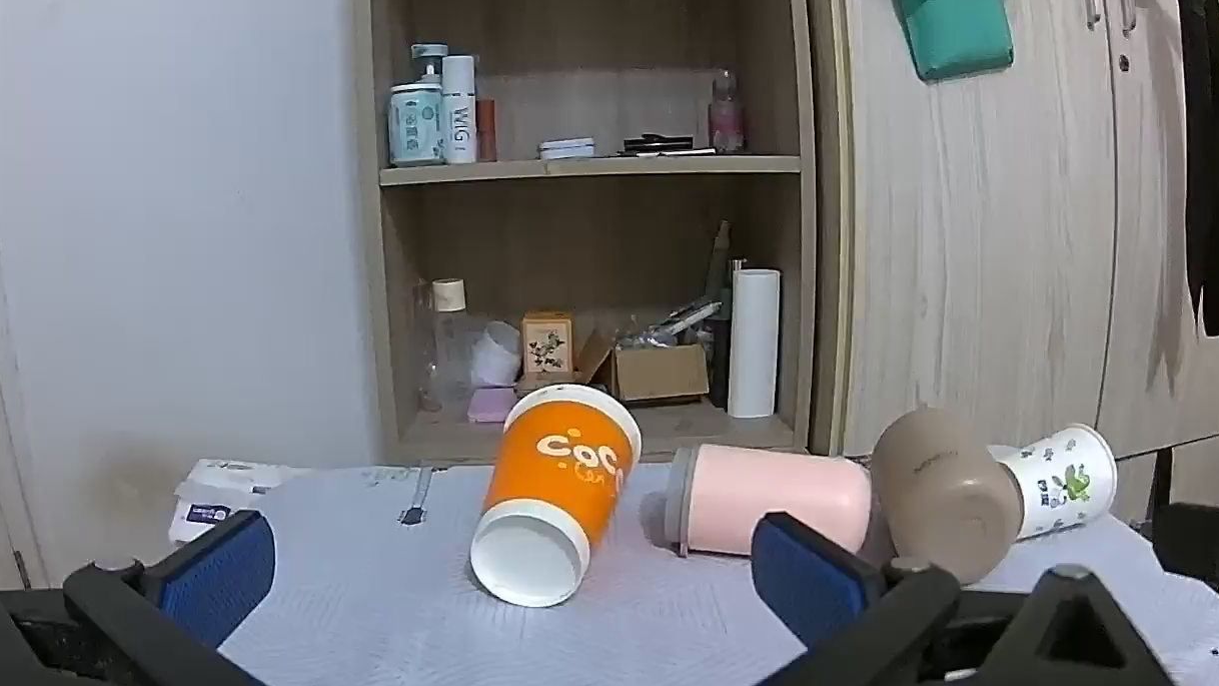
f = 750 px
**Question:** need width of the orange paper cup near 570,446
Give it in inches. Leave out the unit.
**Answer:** 2.7

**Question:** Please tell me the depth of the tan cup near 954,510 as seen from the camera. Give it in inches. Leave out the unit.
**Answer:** 12.7

